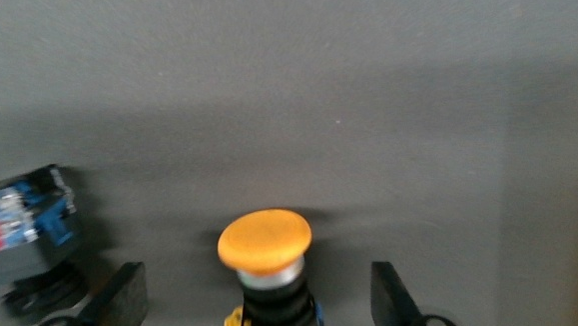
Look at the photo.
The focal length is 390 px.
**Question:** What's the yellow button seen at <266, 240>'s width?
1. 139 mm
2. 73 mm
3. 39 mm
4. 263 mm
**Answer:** 3. 39 mm

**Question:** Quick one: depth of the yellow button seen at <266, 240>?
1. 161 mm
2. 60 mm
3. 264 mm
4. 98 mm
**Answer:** 1. 161 mm

